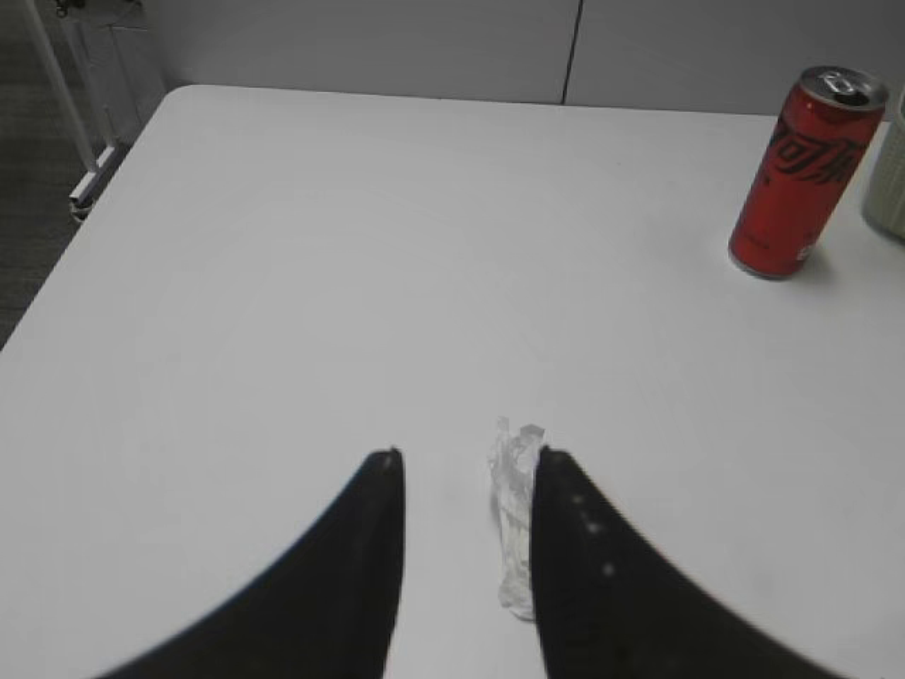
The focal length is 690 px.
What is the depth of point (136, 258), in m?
0.508
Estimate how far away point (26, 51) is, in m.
2.120
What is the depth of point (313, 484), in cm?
38.8
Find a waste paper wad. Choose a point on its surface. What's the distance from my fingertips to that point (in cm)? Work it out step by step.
Where the fingertips would meet: pixel (469, 507), depth ≈ 12.0 cm
Waste paper wad: pixel (516, 525), depth ≈ 37.6 cm
Forward = object depth - fingertip depth = 37.6 - 12.0 = 25.6 cm
Right of the fingertips ≈ 3.0 cm
Down from the fingertips ≈ 7.9 cm
Total distance = √(forward² + right² + down²) = √(25.6² + 3.0² + 7.9²) = 27.0 cm
